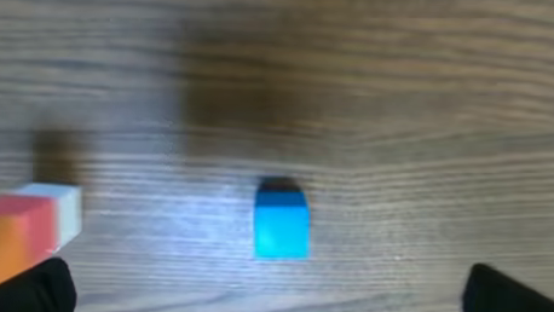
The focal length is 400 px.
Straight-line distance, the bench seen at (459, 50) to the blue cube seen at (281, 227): 0.13 m.
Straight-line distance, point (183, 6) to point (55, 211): 0.12 m.
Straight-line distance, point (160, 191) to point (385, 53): 0.14 m.
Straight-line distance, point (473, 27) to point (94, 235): 0.22 m.
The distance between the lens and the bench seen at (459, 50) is 0.20 m.
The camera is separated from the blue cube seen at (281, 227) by 0.19 m.
